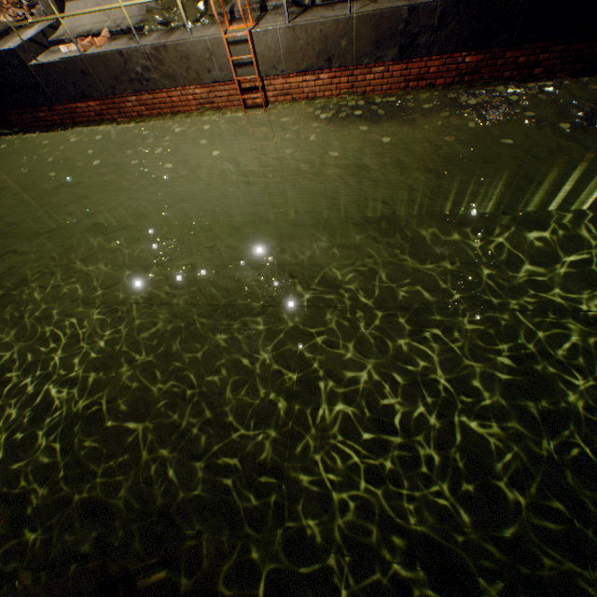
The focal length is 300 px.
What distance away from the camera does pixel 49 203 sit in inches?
370

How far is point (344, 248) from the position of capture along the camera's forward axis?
8.33m

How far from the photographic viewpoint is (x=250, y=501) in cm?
586

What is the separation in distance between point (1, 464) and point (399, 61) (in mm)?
11948

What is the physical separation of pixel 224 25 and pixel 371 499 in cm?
918

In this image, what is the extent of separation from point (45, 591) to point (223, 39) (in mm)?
8240

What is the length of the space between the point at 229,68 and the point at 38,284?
9.21 m

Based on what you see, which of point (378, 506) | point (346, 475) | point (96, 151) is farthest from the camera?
point (96, 151)

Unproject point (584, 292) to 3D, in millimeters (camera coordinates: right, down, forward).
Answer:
(6705, -142, 7000)

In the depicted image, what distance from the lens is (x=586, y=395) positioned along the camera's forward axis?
610cm

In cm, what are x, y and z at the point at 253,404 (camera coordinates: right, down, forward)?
(-106, 247, 697)

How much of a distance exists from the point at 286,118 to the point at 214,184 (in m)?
2.99

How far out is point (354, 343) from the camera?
7418 millimetres

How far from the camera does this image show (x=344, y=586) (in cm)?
489

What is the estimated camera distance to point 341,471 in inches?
236

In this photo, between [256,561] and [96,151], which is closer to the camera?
[256,561]

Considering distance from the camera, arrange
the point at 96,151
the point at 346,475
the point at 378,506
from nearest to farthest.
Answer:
the point at 378,506
the point at 346,475
the point at 96,151

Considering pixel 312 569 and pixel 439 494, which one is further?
pixel 439 494

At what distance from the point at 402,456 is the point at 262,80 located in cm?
787

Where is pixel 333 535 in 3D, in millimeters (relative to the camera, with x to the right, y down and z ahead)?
(628, 4259, 5355)

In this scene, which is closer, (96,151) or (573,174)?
(573,174)

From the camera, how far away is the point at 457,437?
19.9 feet

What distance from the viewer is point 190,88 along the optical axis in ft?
19.5
